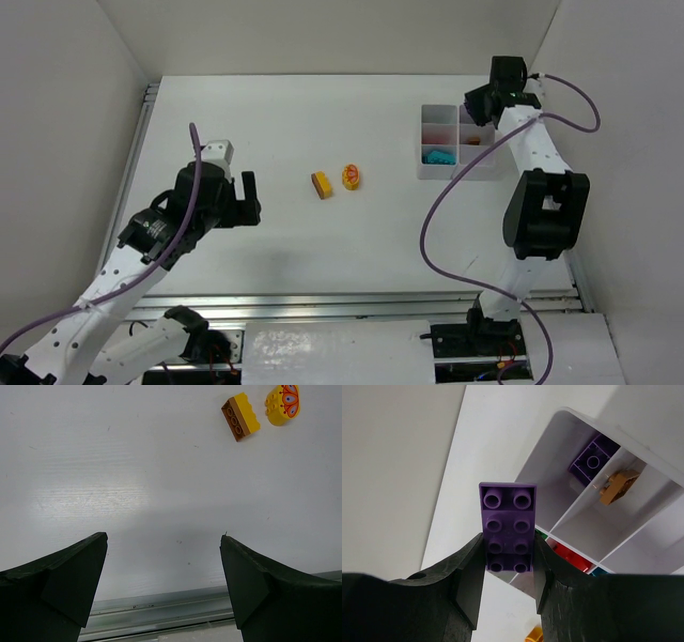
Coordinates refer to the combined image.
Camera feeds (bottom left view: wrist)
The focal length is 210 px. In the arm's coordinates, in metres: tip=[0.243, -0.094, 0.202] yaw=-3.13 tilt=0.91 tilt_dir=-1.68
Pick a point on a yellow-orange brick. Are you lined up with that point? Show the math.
Yellow-orange brick: pixel (241, 416)
Going straight down, the gripper lands at: (148, 527)
Gap right in the picture ≈ 0.140 m
Gap up in the picture ≈ 0.175 m
Picture right, in the arm's axes = (cos(yaw), sin(yaw)) = (cos(-3.13), sin(-3.13)) = (-1.000, -0.012)
Picture up, in the arm's axes = (-sin(yaw), cos(yaw)) = (0.012, -1.000)
Move = gap right * picture right + gap up * picture up = 0.140 * (-1.000, -0.012) + 0.175 * (0.012, -1.000) = (-0.138, -0.177) m
Target = tip + move = (0.243, -0.094) + (-0.138, -0.177) = (0.105, -0.271) m
Length of the move = sqrt((-0.138)^2 + (-0.177)^2) = 0.224 m
Lined up (within 0.02 m)? 0.224 >= 0.02, so no
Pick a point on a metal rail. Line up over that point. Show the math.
Metal rail: pixel (160, 612)
Going straight down, the gripper lands at: (148, 527)
Gap right in the picture ≈ 0.022 m
Gap up in the picture ≈ -0.144 m
Picture right, in the arm's axes = (cos(yaw), sin(yaw)) = (cos(-3.13), sin(-3.13)) = (-1.000, -0.012)
Picture up, in the arm's axes = (-sin(yaw), cos(yaw)) = (0.012, -1.000)
Move = gap right * picture right + gap up * picture up = 0.022 * (-1.000, -0.012) + (-0.144) * (0.012, -1.000) = (-0.024, 0.144) m
Target = tip + move = (0.243, -0.094) + (-0.024, 0.144) = (0.219, 0.050) m
Length of the move = sqrt((-0.024)^2 + 0.144^2) = 0.146 m
Lined up already (within 0.02 m)? 0.146 >= 0.02, so no
